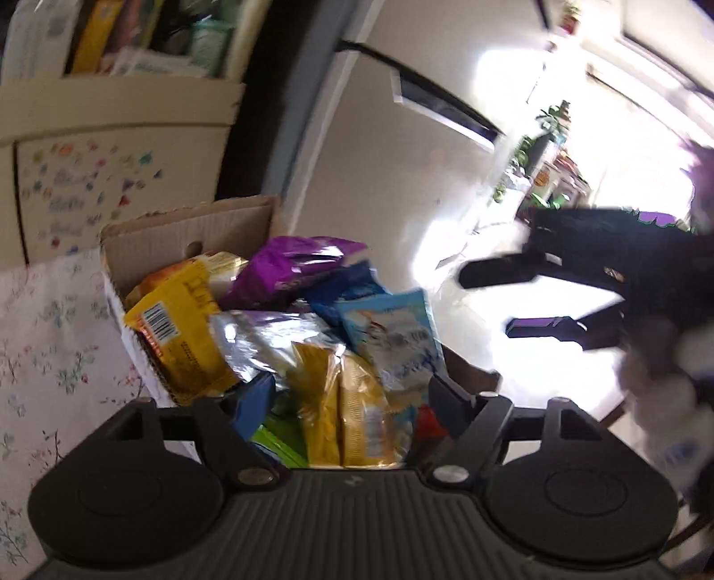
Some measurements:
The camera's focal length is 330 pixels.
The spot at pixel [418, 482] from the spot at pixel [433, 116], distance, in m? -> Estimated: 0.52 m.
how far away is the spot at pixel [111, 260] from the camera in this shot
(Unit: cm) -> The camera is 22 cm from the spot at pixel [111, 260].
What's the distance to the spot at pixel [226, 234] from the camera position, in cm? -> Close to 31 cm.
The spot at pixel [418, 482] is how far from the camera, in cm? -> I'd estimate 6 cm.
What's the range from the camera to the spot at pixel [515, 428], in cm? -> Estimated at 8 cm.
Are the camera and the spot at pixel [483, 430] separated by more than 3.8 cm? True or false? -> true
